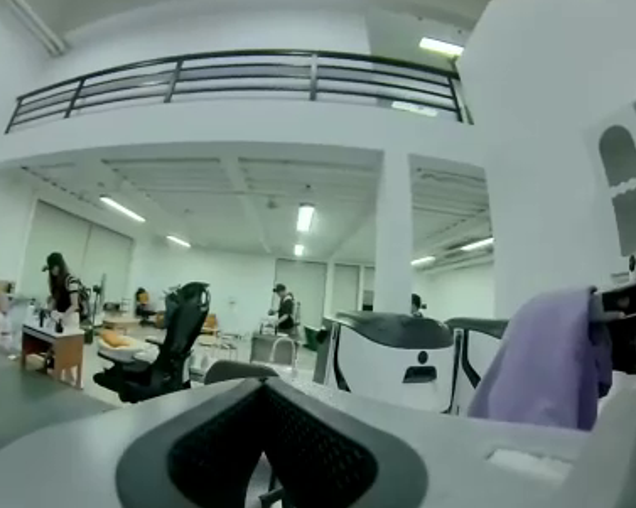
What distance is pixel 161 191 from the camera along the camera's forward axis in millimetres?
3722

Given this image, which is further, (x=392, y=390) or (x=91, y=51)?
(x=91, y=51)

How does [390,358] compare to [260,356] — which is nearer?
[390,358]

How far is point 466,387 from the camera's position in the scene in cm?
138.1

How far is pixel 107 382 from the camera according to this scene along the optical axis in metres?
1.195

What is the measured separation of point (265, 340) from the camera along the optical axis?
462.8cm

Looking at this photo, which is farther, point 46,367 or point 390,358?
point 46,367

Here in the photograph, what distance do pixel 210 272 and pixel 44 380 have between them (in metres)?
5.108

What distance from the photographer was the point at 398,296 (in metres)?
2.013

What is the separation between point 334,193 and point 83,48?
531.8cm

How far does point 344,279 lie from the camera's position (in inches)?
279.25

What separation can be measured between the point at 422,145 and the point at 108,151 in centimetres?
328.1

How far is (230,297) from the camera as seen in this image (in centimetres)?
655.6

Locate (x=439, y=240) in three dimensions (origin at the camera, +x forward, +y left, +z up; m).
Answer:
(5.378, -2.594, 0.279)

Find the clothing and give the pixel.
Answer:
[545,356]

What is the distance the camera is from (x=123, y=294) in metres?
6.192

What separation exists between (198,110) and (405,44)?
443.4 cm

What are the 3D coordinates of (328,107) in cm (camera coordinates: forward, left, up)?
(223.0, -13.3, 137.2)
